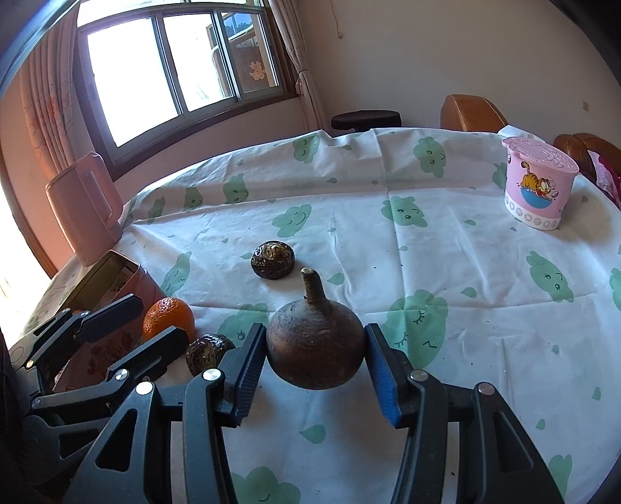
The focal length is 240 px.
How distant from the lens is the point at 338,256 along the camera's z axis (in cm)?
20.4

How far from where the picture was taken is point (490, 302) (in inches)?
5.40

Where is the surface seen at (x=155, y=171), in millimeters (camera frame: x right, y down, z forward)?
(-859, -520, 1011)

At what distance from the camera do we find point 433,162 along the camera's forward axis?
258mm

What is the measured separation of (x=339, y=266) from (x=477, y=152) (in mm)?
265

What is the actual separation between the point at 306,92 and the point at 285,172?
206.7 centimetres

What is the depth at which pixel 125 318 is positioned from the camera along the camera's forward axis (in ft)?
0.413

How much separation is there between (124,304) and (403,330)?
0.616ft

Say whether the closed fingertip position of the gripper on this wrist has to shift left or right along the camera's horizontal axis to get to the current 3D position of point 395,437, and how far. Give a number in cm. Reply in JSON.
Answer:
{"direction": "right", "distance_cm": 4.1}

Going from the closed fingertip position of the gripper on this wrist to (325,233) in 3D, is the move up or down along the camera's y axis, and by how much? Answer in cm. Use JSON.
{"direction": "up", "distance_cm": 7.0}

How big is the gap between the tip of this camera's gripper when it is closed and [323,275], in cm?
7.1

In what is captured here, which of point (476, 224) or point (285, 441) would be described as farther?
point (476, 224)

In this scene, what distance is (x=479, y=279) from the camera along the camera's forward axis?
0.153 meters

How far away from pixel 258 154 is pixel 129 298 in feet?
0.947

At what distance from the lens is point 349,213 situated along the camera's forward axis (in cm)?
25.3

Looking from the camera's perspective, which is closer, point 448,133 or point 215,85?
point 448,133

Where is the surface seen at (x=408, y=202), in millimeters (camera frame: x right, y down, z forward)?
(107, -72, 246)

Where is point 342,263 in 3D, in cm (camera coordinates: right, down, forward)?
(2.4, -0.3, 19.7)

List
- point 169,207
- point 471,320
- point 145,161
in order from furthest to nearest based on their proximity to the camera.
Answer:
point 145,161, point 169,207, point 471,320

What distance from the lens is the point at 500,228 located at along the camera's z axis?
0.620ft

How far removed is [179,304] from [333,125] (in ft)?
6.571

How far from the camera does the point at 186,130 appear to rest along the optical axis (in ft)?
3.567

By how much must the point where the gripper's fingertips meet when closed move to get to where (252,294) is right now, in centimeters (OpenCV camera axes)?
(-5.2, -1.3, 6.4)

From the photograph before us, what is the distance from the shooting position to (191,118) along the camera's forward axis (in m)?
1.140

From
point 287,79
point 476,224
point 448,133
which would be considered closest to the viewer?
point 476,224

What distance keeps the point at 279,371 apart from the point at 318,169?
269mm

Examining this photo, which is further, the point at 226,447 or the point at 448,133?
the point at 448,133
